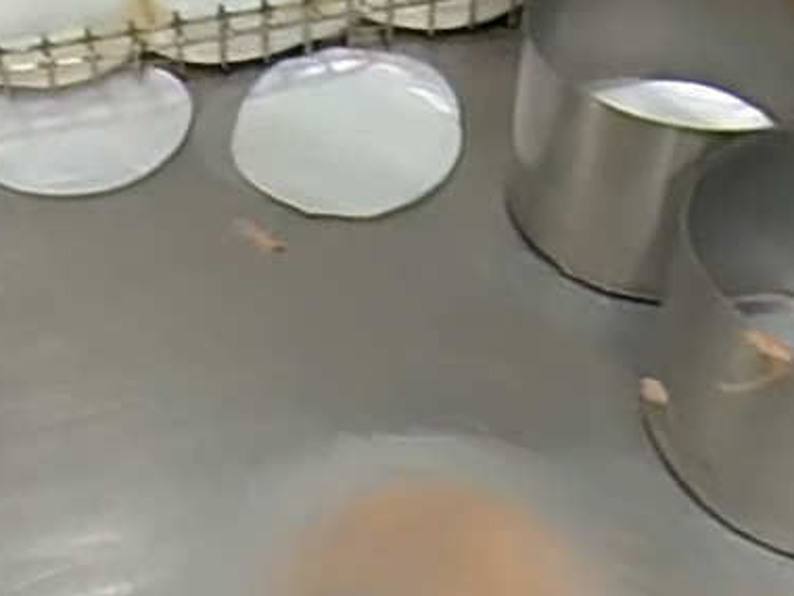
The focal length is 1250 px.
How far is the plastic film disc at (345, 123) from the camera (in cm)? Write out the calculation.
Endpoints: (231, 133), (462, 133)
Actual size ≈ 13.0 cm
Apparent size = 462 − 231 = 231 px
Depth = focal length × actual size ÷ apparent size = 1250 × 13.0 ÷ 231 = 70.3 cm
